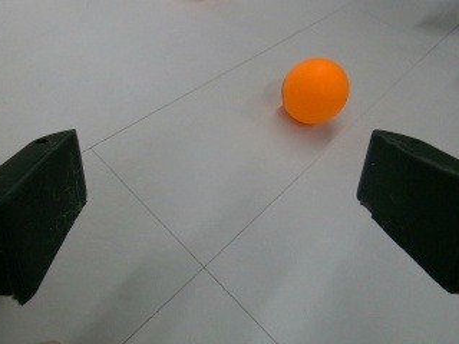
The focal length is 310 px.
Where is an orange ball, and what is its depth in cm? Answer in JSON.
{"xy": [314, 85], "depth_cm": 17.9}
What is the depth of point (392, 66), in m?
0.261
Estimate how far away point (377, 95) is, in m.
0.236
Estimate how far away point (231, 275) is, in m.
0.141
